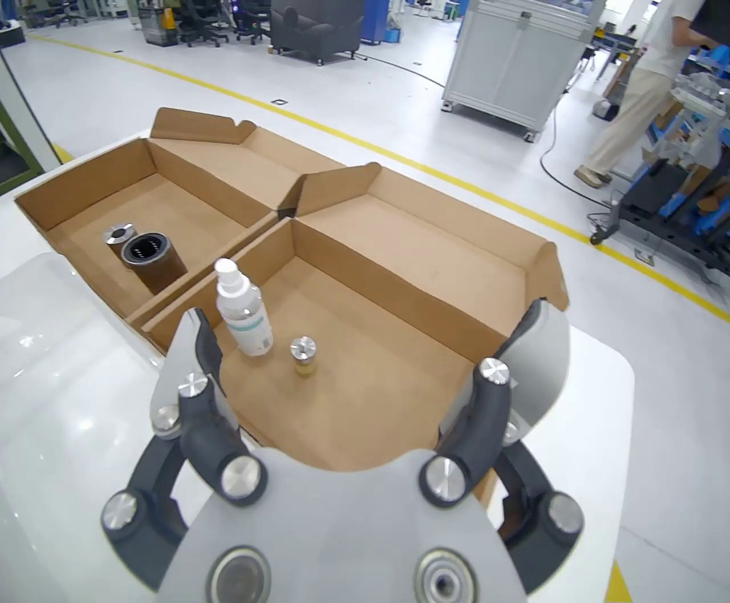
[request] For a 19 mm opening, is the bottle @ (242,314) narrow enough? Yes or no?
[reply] no
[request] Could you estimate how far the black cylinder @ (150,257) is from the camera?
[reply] approx. 298 mm
